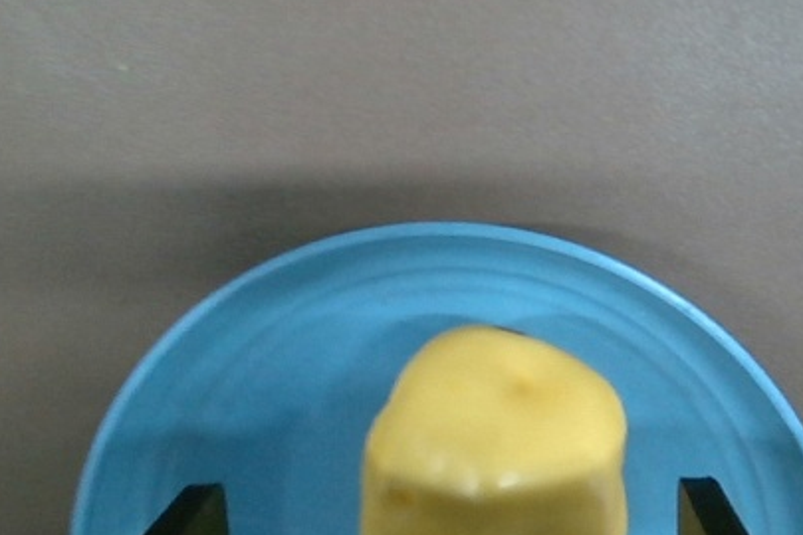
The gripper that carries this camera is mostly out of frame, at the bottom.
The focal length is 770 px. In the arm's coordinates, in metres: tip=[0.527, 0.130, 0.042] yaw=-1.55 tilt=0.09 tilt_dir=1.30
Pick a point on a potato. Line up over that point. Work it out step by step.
Potato: at (496, 526)
Going straight down, the gripper lands at: (456, 510)
Gap right in the image ~ 0.010 m
Gap up in the image ~ 0.002 m
Image right, in the arm's axes = (cos(yaw), sin(yaw)) = (cos(-1.55), sin(-1.55)) = (0.021, -1.000)
Image up, in the arm's axes = (-sin(yaw), cos(yaw)) = (1.000, 0.021)
Move = gap right * image right + gap up * image up = 0.010 * (0.021, -1.000) + 0.002 * (1.000, 0.021) = (0.002, -0.010) m
Goal = tip + move = (0.527, 0.130) + (0.002, -0.010) = (0.529, 0.120) m
Distance to move = sqrt(0.002**2 + (-0.010)**2) = 0.010 m
Lined up before the move (within 0.02 m)? 0.010 < 0.02, so yes
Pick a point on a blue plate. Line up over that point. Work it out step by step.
Blue plate: at (262, 387)
Going straight down, the gripper lands at: (456, 510)
Gap right in the image ~ -0.056 m
Gap up in the image ~ 0.016 m
Image right, in the arm's axes = (cos(yaw), sin(yaw)) = (cos(-1.55), sin(-1.55)) = (0.021, -1.000)
Image up, in the arm's axes = (-sin(yaw), cos(yaw)) = (1.000, 0.021)
Move = gap right * image right + gap up * image up = -0.056 * (0.021, -1.000) + 0.016 * (1.000, 0.021) = (0.015, 0.056) m
Goal = tip + move = (0.527, 0.130) + (0.015, 0.056) = (0.542, 0.186) m
Distance to move = sqrt(0.015**2 + 0.056**2) = 0.058 m
Lined up before the move (within 0.02 m)? 0.058 >= 0.02, so no
